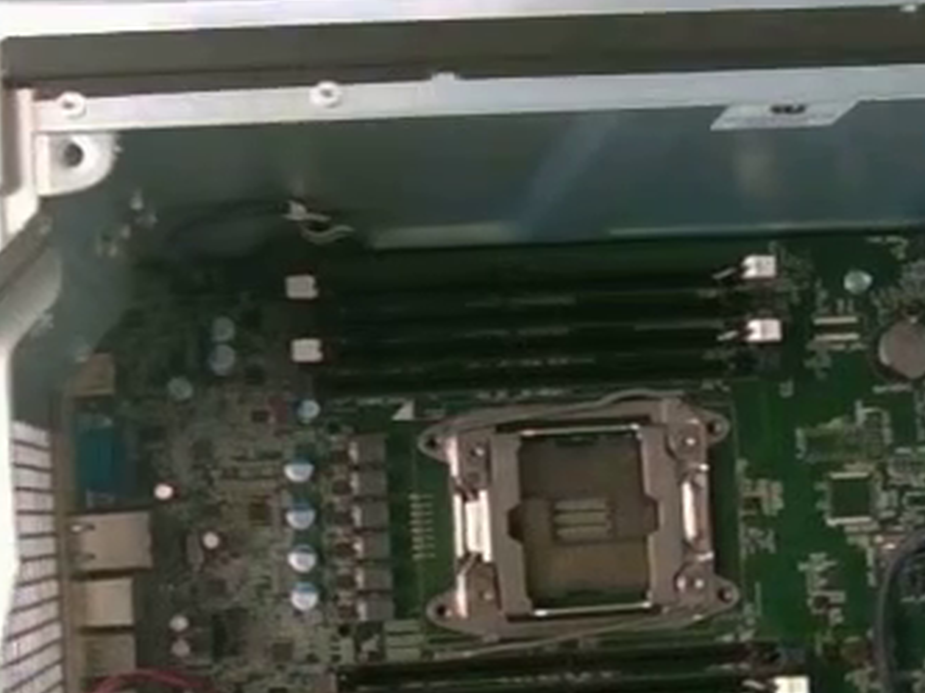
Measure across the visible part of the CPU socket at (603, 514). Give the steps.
Physical size ≈ 8.3 cm
Edges: (455, 527), (708, 505)
Apparent size = √((708 − 455)² + (527 − 505)²) = 254 px
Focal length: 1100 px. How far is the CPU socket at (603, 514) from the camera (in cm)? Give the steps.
Distance = focal length × physical size / apparent size = 1100 × 8.3 / 254 = 35.9 cm
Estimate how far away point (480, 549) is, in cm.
35.7
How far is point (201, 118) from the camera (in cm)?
21.4
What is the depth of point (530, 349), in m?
0.362
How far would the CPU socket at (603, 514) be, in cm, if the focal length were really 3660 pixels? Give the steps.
Distance = focal length × physical size / apparent size = 3660 × 8.3 / 254 = 119.6 cm
